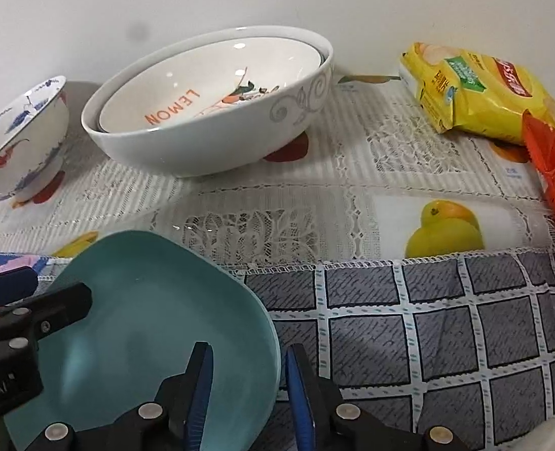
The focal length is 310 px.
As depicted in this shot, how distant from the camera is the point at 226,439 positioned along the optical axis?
0.11 meters

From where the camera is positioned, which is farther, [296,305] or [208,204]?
[208,204]

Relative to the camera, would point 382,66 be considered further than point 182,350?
Yes

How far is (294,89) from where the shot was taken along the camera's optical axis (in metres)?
0.16

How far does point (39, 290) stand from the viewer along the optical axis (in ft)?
0.54

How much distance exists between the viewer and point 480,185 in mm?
193

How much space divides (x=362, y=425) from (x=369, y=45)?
0.34 meters

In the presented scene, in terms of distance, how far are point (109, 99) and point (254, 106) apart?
0.520 ft

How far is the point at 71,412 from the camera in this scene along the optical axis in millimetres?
124

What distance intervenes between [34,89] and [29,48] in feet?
0.19

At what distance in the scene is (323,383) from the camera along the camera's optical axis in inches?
3.41

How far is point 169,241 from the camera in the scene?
0.14 m

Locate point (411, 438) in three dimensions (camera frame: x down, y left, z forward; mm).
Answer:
(55, -38, 64)

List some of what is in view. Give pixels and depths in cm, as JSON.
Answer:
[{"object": "bowl marked LEMON", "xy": [202, 90], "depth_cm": 28.3}, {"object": "blue crane-patterned bowl", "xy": [10, 146], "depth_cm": 18.8}, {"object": "yellow snack bag", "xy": [476, 90], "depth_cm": 19.3}, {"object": "teal squarish plate", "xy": [152, 334], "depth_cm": 14.5}, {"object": "large white bowl", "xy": [213, 146], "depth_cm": 17.2}]

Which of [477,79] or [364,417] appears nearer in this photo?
[364,417]

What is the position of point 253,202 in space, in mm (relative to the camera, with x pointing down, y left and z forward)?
(-14, 14, 190)

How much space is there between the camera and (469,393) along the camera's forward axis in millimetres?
109
